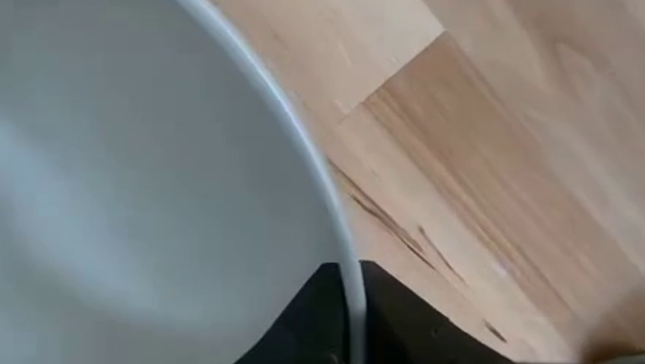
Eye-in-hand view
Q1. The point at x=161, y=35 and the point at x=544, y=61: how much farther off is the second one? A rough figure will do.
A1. That's about 2 cm.

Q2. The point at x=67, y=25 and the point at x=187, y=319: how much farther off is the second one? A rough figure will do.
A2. That's about 3 cm.

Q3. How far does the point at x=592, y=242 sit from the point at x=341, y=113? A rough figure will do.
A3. That's roughly 9 cm.

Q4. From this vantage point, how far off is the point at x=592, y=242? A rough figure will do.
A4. 15 cm from the camera.

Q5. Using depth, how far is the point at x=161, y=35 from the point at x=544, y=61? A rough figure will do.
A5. The distance is about 10 cm.

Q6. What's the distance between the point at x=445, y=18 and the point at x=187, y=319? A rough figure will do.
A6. 12 cm

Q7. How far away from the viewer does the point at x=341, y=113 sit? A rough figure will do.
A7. 15 cm or so.

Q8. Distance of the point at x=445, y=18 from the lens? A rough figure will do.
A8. Depth: 13 cm.

